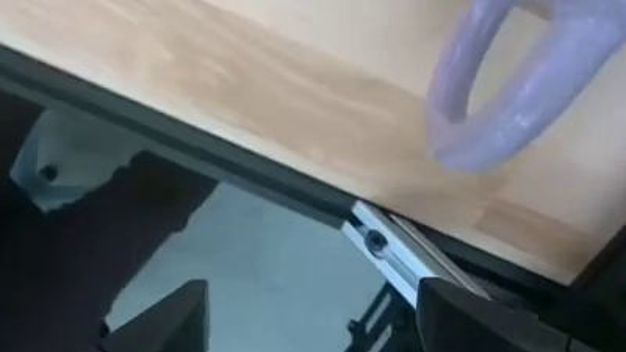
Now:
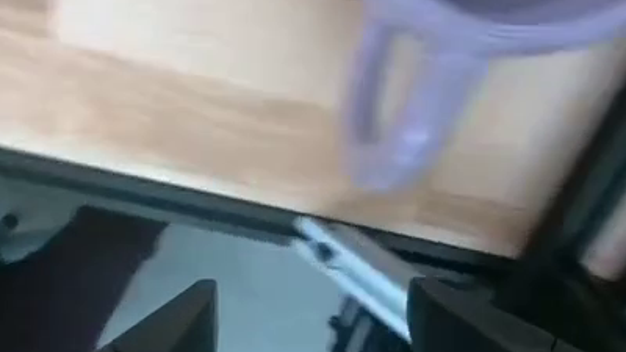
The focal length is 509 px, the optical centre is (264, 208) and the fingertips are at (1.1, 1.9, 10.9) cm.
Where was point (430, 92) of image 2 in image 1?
[554, 63]
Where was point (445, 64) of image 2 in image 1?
[580, 31]
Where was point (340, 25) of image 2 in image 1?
[443, 9]
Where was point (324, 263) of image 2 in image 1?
[372, 252]
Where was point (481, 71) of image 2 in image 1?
[613, 50]
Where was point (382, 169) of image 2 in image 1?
[469, 149]
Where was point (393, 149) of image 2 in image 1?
[487, 129]
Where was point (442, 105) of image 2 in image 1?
[561, 83]
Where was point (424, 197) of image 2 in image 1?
[490, 205]
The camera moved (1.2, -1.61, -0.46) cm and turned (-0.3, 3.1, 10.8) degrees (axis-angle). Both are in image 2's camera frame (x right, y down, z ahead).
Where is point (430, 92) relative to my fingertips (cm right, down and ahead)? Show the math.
Match in image 1: (554, 63)
Lens distortion: small
Corrected for the turn = (554, 63) rotated by (0.3, -3.1, -10.8) degrees = (488, 16)
Parallax in y = 16 − 92 = -76 px
Pixels from centre = 16 − 208 = -192 px
Depth = (focal length × move down − pixels from centre × move ahead) ÷ parallax = (509 × (-1.61) − (-192) × (-0.46)) ÷ (-76) = (-819.49 − 88.32) ÷ (-76) = -907.81 ÷ (-76) = 11.9 cm
Right of the camera = (x − centre x) × depth ÷ focal length = (430 − 264) × 11.9 ÷ 509 = 3.9 cm
Down from the camera = (y − centre y) × depth ÷ focal length = (92 − 208) × 11.9 ÷ 509 = -2.7 cm
Offset = (right, down, depth) − fingertips = (3.9, -2.7, 11.9) − (1.1, 1.9, 10.9) = (2.8, -4.6, 1.0) cm
Between the fingers? no
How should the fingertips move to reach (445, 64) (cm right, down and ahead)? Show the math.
Match in image 1: (580, 31)
Lens distortion: small
Corrected for the turn = (580, 31) rotated by (0.3, -3.1, -10.8) degrees = (506, -19)
Parallax in y = -19 − 64 = -83 px
Pixels from centre = -19 − 208 = -227 px
Depth = (focal length × move down − pixels from centre × move ahead) ÷ parallax = (509 × (-1.61) − (-227) × (-0.46)) ÷ (-83) = (-819.49 − 104.42) ÷ (-83) = -923.91 ÷ (-83) = 11.1 cm
Right of the camera = (x − centre x) × depth ÷ focal length = (445 − 264) × 11.1 ÷ 509 = 3.9 cm
Down from the camera = (y − centre y) × depth ÷ focal length = (64 − 208) × 11.1 ÷ 509 = -3.1 cm
Offset = (right, down, depth) − fingertips = (3.9, -3.1, 11.1) − (1.1, 1.9, 10.9) = (2.8, -5.0, 0.2) cm
Between the fingers? no
